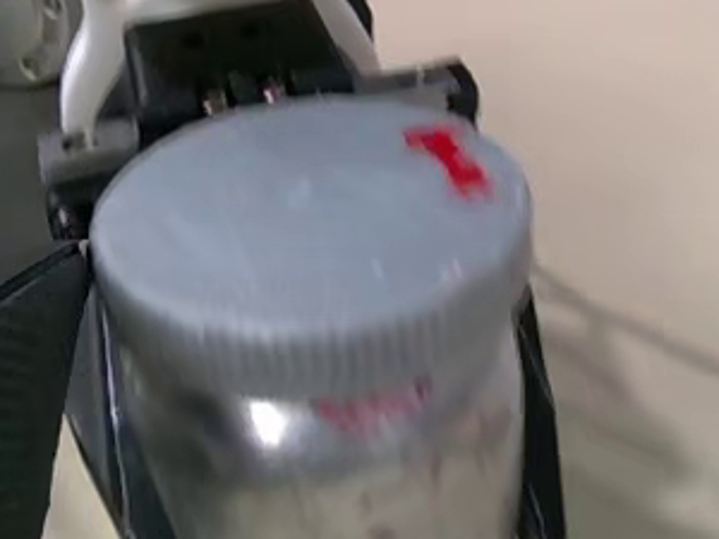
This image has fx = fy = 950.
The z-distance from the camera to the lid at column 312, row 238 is 0.09 meters.
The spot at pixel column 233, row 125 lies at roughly 0.12 meters from the camera.
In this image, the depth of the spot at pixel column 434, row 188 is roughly 0.10 meters.
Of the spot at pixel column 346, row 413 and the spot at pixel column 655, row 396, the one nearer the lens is the spot at pixel column 346, row 413.
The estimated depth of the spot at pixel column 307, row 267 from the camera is 0.09 meters.
